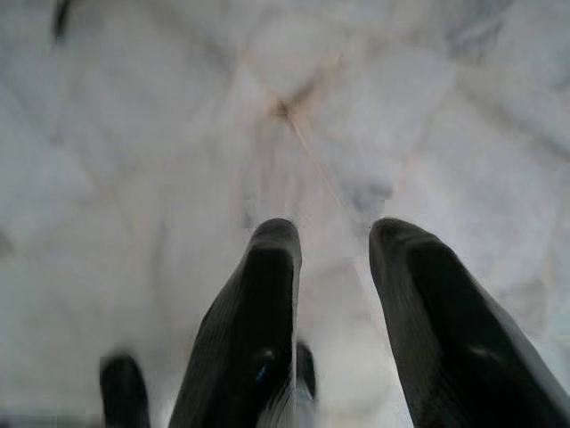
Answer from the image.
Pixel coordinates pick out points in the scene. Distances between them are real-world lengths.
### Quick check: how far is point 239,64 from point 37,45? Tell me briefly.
49.0 centimeters or so.

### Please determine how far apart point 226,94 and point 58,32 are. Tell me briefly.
About 43.2 centimeters.

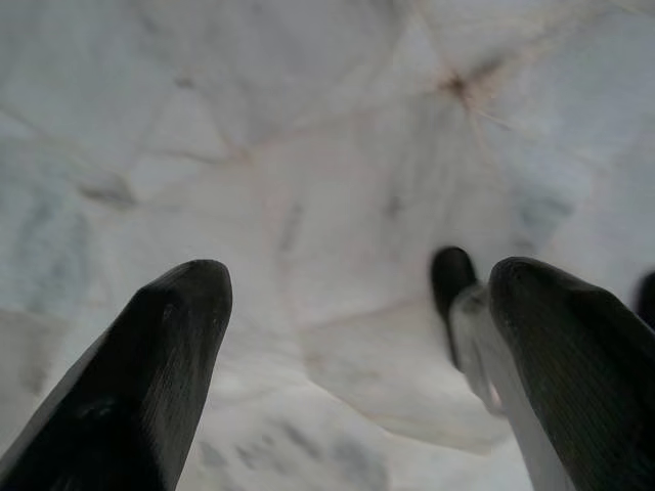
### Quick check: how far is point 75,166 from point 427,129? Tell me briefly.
69.0 centimeters or so.

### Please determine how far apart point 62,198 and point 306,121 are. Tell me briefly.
About 53.0 centimeters.

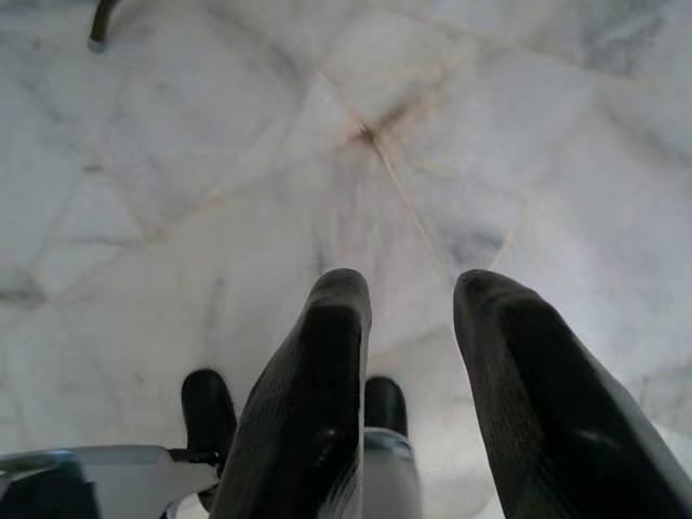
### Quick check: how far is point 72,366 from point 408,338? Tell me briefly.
52.1 centimeters or so.

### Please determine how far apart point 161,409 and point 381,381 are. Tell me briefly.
About 33.3 centimeters.

